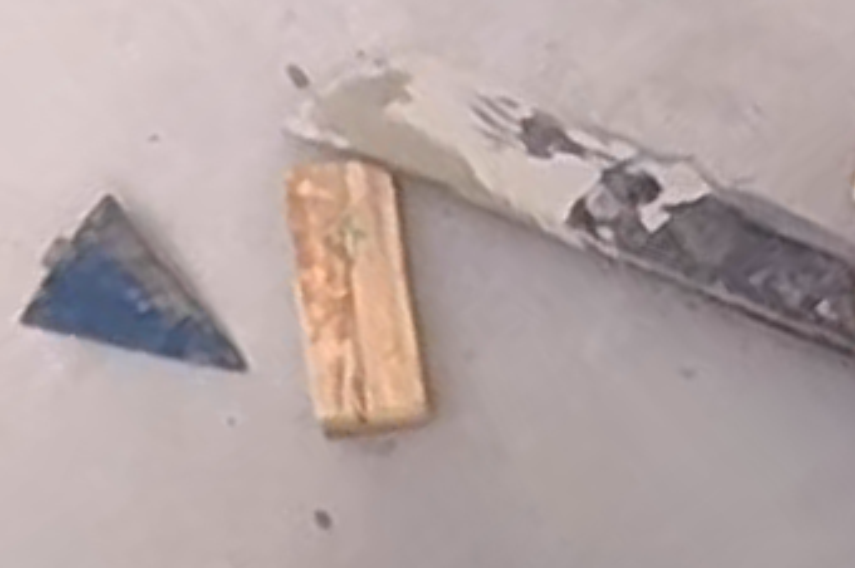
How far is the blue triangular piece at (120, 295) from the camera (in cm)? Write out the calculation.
Edge pixels: (21, 314), (247, 366)
Physical size ≈ 7.4 cm
Size in pixels = √((247 - 21)² + (366 - 314)²) = 232 px
Focal length ≈ 1760 px
Depth = focal length · physical size / size in pixels = 1760 · 7.4 / 232 = 56.1 cm
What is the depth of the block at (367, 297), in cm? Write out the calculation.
Edge pixels: (330, 157), (374, 436)
Physical size ≈ 9.0 cm
Size in pixels = √((374 - 330)² + (436 - 157)²) = 282 px
Depth = focal length · physical size / size in pixels = 1760 · 9.0 / 282 = 56.2 cm
